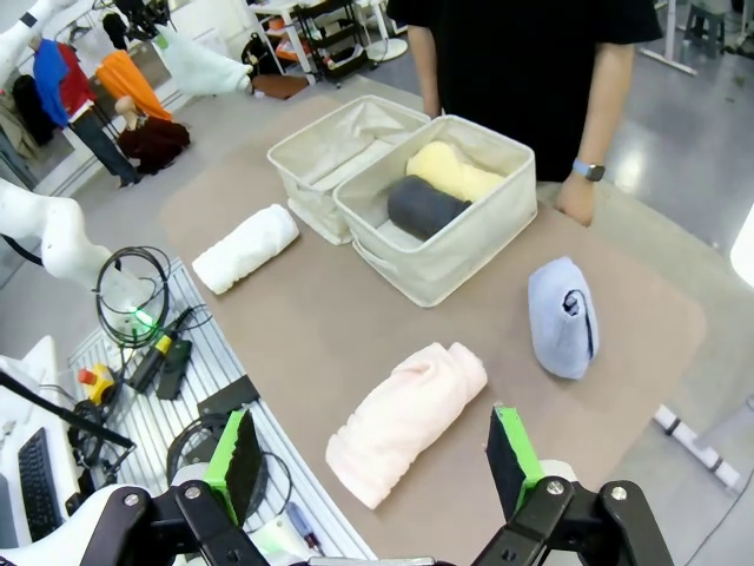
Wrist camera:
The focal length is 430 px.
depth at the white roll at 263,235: 31.0 inches.
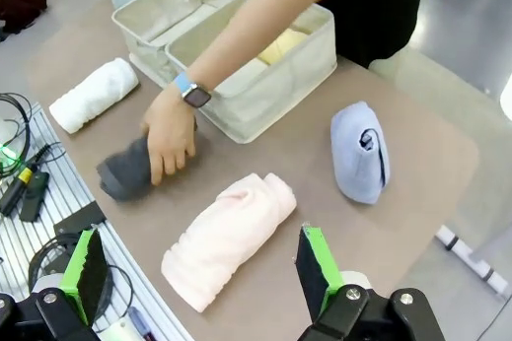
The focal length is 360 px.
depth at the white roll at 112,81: 31.1 inches.
